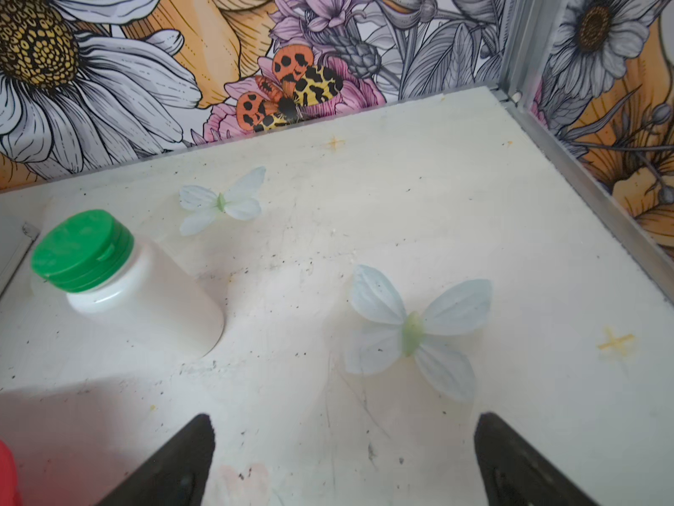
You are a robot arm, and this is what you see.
Please verify whether the lens is less than 40 centimetres from pixel (38,345). Reply YES or NO.
YES.
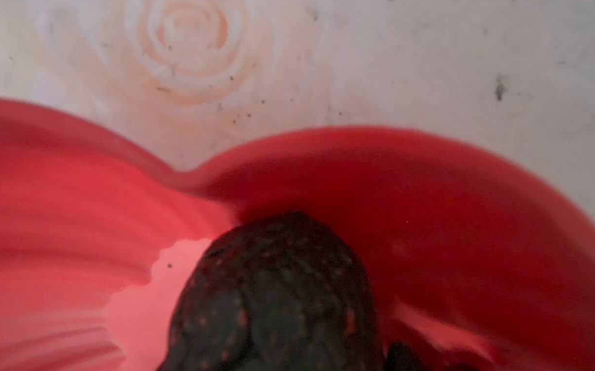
Please verify whether the lens is less than 3 centimetres from pixel (348,342). Reply YES or NO.
NO.
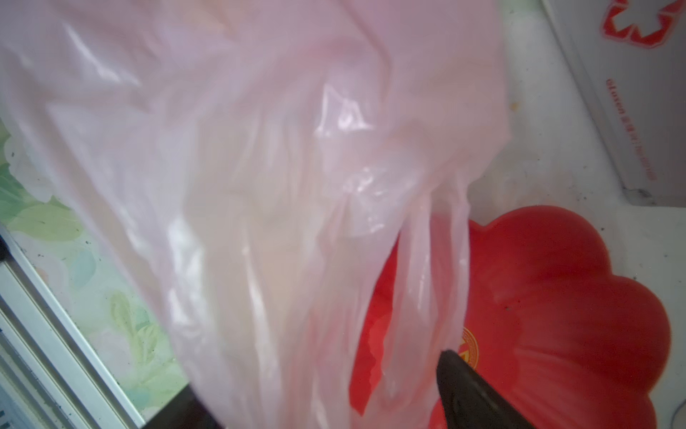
Please verify whether the lens is less than 30 centimetres from pixel (219,356). Reply YES or NO.
YES.
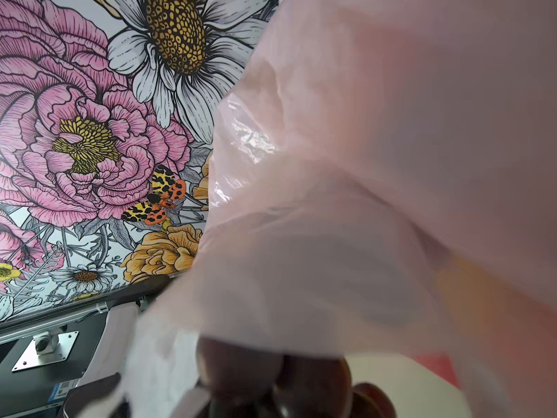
Please verify whether the lens is less than 90 centimetres from pixel (127,274). Reply YES or NO.
YES.
